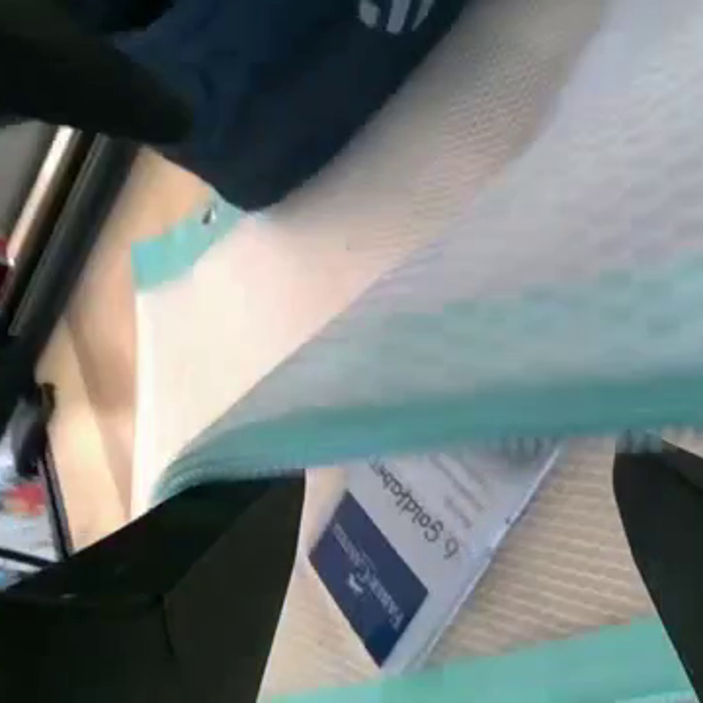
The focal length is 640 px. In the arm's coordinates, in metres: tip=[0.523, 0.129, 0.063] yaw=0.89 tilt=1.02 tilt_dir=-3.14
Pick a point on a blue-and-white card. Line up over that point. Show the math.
Blue-and-white card: at (403, 528)
Spot straight below the gripper: (632, 494)
Error right in the picture ~ -0.073 m
Error up in the picture ~ -0.002 m
Picture right, in the arm's axes = (cos(yaw), sin(yaw)) = (cos(0.89), sin(0.89)) = (0.629, 0.777)
Picture up, in the arm's axes = (-sin(yaw), cos(yaw)) = (-0.777, 0.629)
Move = error right * picture right + error up * picture up = -0.073 * (0.629, 0.777) + (-0.002) * (-0.777, 0.629) = (-0.044, -0.058) m
Target = tip + move = (0.523, 0.129) + (-0.044, -0.058) = (0.479, 0.071) m
Distance to move = sqrt((-0.044)**2 + (-0.058)**2) = 0.073 m
Lined up before the move (within 0.02 m)? 0.073 >= 0.02, so no
